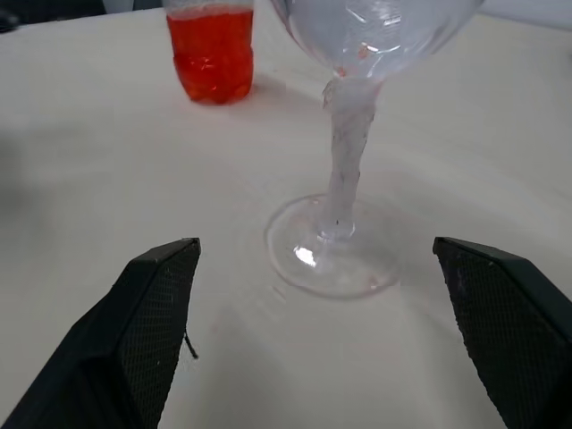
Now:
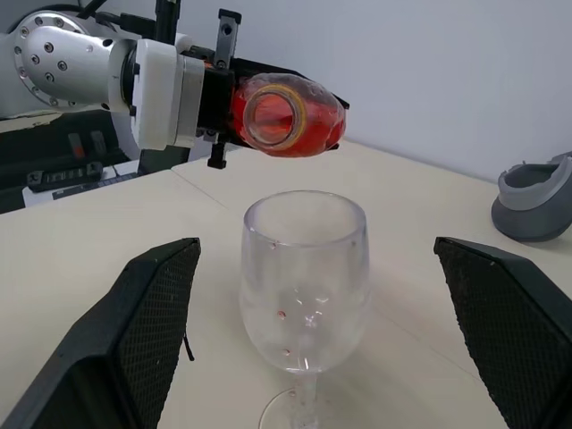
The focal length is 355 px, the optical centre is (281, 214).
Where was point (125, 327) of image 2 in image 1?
on the gripper
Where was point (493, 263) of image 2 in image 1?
on the gripper
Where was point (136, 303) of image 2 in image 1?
on the gripper
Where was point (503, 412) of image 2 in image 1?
on the gripper
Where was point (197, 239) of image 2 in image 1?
on the gripper
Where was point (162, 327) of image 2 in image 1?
on the gripper
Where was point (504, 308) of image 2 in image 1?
on the gripper
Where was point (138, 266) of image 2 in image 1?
on the gripper
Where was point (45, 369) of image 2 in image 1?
on the gripper
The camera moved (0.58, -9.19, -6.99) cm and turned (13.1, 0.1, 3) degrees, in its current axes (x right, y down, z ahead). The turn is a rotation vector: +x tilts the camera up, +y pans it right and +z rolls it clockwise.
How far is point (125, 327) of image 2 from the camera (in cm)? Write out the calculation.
Same point in image 1: it moves with the camera, so can't triangulate
Depth by eye ~ 6.0 cm
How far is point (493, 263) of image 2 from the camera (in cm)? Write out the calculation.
Same point in image 1: it moves with the camera, so can't triangulate
Depth by eye ~ 7.6 cm
